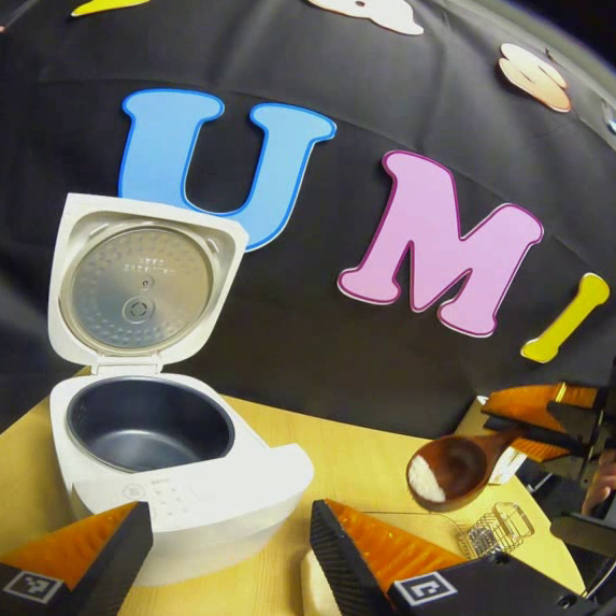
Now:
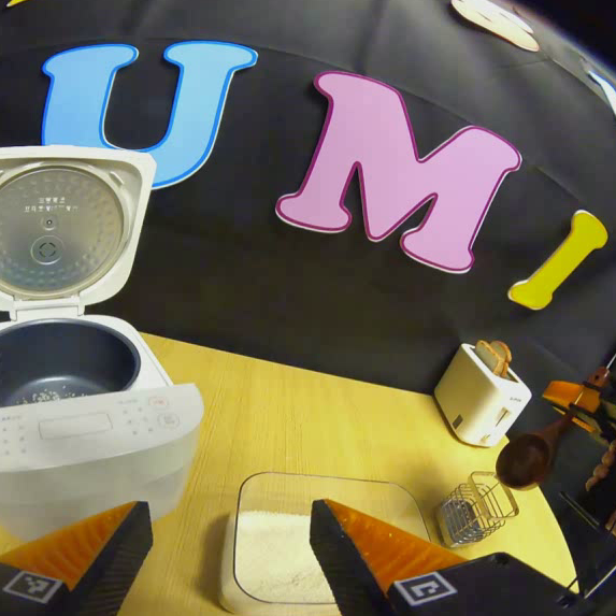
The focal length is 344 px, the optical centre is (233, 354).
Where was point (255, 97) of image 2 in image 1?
[329, 169]
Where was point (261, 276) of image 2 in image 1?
[315, 339]
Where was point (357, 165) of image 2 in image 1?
[410, 243]
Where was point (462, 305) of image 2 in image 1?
[481, 363]
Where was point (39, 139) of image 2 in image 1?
[116, 185]
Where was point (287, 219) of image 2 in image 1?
[346, 292]
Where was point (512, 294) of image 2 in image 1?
[524, 351]
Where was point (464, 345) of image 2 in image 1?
[480, 397]
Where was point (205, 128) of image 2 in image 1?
[284, 198]
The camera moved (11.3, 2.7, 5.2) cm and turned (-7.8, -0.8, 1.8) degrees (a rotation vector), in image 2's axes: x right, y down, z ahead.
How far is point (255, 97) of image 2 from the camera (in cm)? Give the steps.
Match in image 1: (329, 169)
Lens distortion: too large to triangulate
Depth ≈ 34.3 cm
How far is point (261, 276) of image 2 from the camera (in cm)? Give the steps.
Match in image 1: (315, 339)
Lens distortion: too large to triangulate
Depth ≈ 56.7 cm
